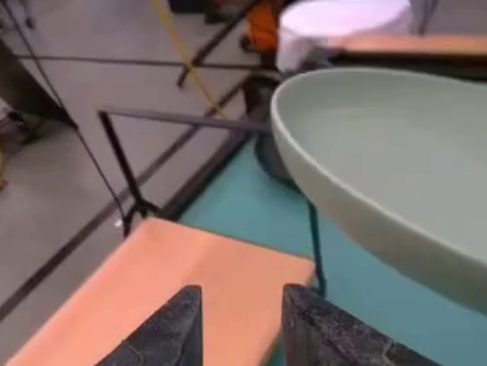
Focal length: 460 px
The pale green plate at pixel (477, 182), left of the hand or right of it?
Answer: Right
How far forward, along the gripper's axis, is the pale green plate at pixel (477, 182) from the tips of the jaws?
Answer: Approx. 0.107 m
